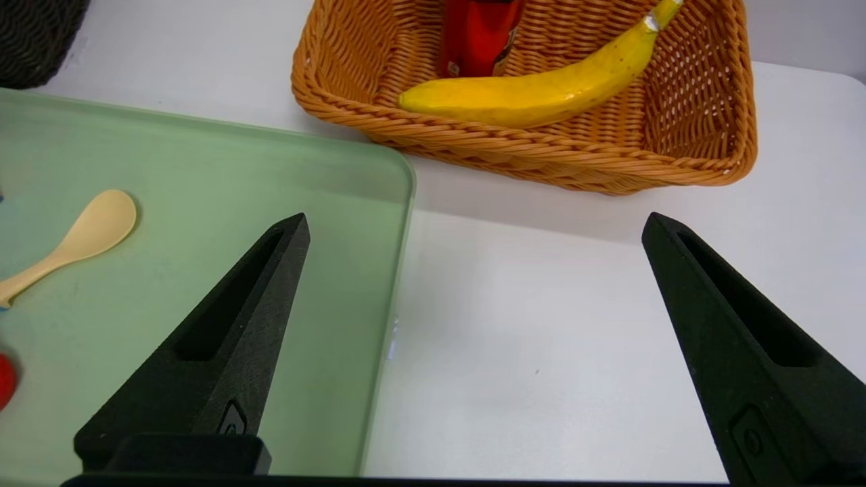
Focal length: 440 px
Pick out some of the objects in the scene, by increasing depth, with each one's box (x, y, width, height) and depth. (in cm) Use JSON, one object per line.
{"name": "red can", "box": [440, 0, 86, 77], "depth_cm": 30.9}
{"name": "beige wooden spoon", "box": [0, 190, 137, 120], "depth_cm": 31.0}
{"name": "brown wicker basket", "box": [292, 0, 465, 195], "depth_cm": 31.8}
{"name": "yellow banana", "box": [398, 0, 285, 129], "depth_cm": 32.9}
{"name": "green tray", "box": [0, 90, 415, 396], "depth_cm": 33.2}

